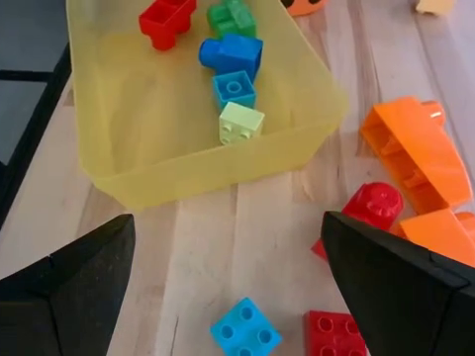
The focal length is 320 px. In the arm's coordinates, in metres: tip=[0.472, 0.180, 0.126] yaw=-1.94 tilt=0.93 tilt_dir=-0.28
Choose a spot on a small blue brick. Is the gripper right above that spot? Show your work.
Small blue brick: at (243, 330)
Where the gripper would land: (242, 299)
Error right in the image ≈ 0.000 m
Error up in the image ≈ -0.018 m
Image right, in the arm's axes = (cos(yaw), sin(yaw)) = (cos(-1.94), sin(-1.94)) = (-0.361, -0.933)
Image up, in the arm's axes = (-sin(yaw), cos(yaw)) = (0.933, -0.361)
Move = error right × image right + error up × image up = 0.000 × (-0.361, -0.933) + (-0.018) × (0.933, -0.361) = (-0.017, 0.006) m
Goal = tip + move = (0.472, 0.180) + (-0.017, 0.006) = (0.455, 0.186) m
Distance to move = √((-0.017)² + 0.006²) = 0.018 m
Lined up (within 0.02 m)? 0.018 < 0.02, so yes
